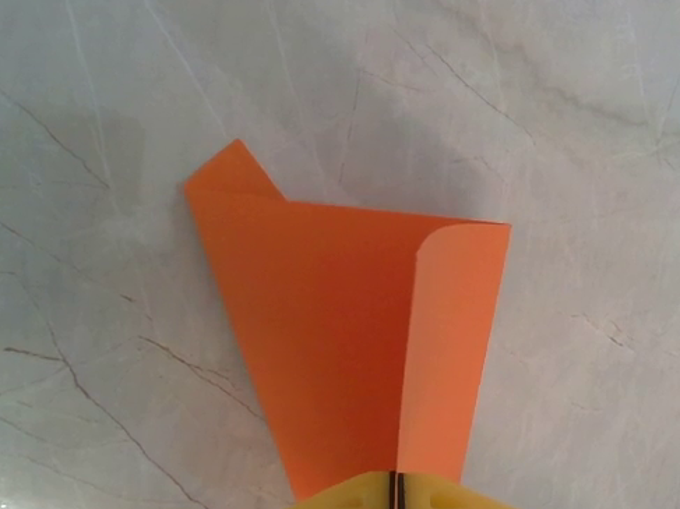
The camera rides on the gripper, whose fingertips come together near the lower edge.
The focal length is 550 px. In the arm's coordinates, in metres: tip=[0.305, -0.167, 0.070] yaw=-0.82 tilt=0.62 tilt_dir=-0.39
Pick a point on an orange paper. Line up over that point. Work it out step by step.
Orange paper: pixel (360, 308)
Going straight down, the gripper lands at: (299, 417)
Gap right in the image ≈ 0.013 m
Gap up in the image ≈ 0.025 m
Image right, in the arm's axes = (cos(yaw), sin(yaw)) = (cos(-0.82), sin(-0.82)) = (0.682, -0.731)
Image up, in the arm's axes = (-sin(yaw), cos(yaw)) = (0.731, 0.682)
Move = gap right · image right + gap up · image up = 0.013 · (0.682, -0.731) + 0.025 · (0.731, 0.682) = (0.027, 0.008) m
New position = tip + move = (0.305, -0.167) + (0.027, 0.008) = (0.332, -0.159) m
Distance to move = √(0.027² + 0.008²) = 0.028 m
Lined up before moving (within 0.02 m)? 0.028 ≥ 0.02, so no
